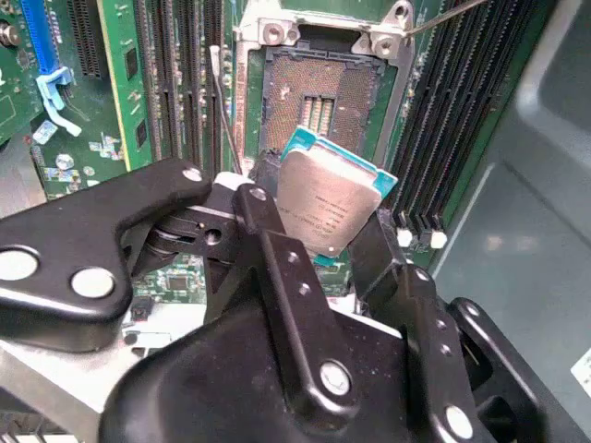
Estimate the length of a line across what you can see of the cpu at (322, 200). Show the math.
Physical span ≈ 4.1 cm
Opposite edges: (279, 176), (364, 224)
Span in pixels = √((364 - 279)² + (224 - 176)²) = 98 px
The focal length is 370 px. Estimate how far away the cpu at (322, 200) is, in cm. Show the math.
Depth = focal length × physical span / span in pixels = 370 × 4.1 / 98 = 15.5 cm
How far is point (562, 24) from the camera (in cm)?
13.7
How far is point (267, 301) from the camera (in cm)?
7.5
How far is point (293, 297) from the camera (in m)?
0.072
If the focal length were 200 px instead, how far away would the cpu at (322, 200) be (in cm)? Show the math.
Depth = focal length × physical span / span in pixels = 200 × 4.1 / 98 = 8.4 cm
